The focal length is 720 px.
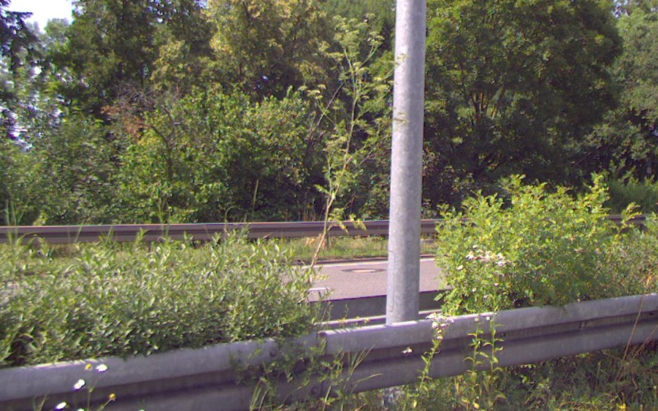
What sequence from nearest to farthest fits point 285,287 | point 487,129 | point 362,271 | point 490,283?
1. point 490,283
2. point 285,287
3. point 362,271
4. point 487,129

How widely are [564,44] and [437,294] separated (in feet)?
62.5

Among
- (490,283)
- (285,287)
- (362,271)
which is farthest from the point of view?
(362,271)

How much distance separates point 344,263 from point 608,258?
8.82 meters

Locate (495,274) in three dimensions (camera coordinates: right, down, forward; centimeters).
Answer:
(96, 38, 410)

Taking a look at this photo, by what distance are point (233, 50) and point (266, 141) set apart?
53.0 ft

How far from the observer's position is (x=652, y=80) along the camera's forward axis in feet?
103

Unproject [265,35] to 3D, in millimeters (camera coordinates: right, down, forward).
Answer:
(-3303, -8579, 37668)

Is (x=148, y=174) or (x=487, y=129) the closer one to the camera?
(x=148, y=174)

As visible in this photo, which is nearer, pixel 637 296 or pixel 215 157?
pixel 637 296

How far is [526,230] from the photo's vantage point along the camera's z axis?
405 cm

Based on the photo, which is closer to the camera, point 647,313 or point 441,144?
point 647,313

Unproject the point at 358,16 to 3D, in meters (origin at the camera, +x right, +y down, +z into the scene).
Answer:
(0.14, -0.82, 3.23)

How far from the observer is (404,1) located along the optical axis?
3.58m

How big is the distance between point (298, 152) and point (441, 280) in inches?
607

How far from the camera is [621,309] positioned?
4457 millimetres

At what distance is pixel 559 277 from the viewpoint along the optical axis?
3.98m

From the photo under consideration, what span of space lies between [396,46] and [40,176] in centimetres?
1448

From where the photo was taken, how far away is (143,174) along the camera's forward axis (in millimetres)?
20356

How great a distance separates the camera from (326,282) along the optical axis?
10.3m

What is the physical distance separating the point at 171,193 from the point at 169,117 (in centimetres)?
193

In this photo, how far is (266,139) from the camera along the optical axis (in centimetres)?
1972

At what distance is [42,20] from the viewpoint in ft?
202
